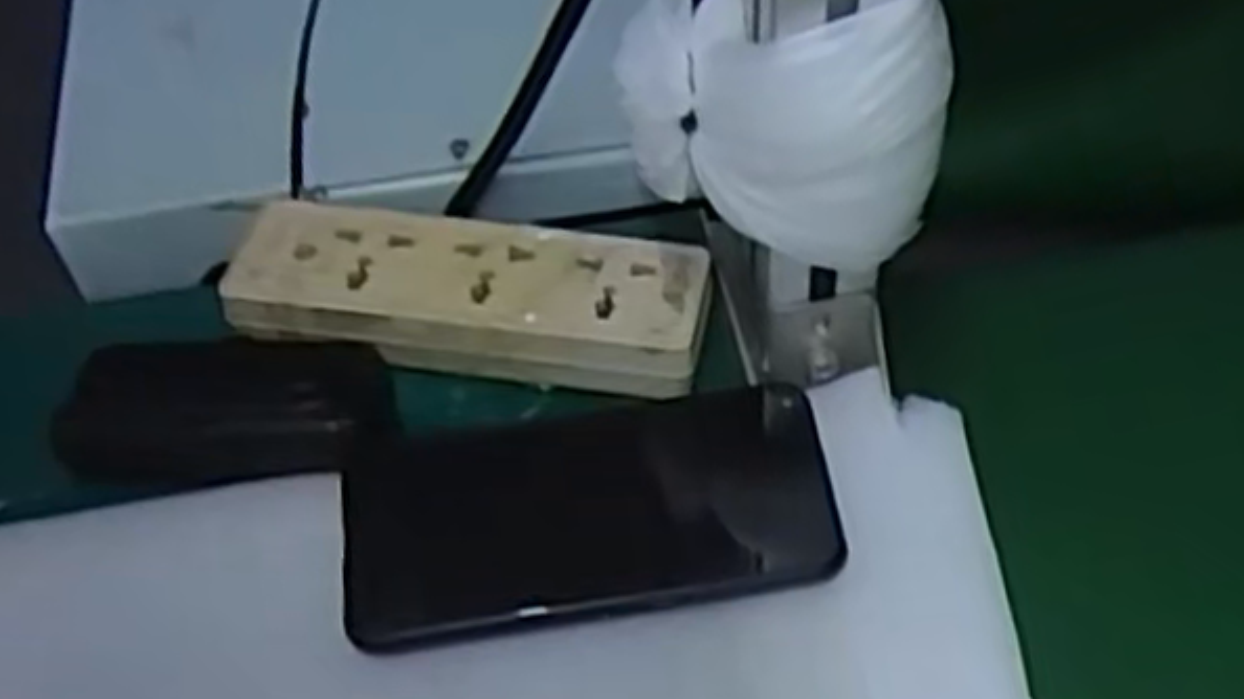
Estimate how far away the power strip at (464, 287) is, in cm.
53.2
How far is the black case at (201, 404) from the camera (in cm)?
50.2
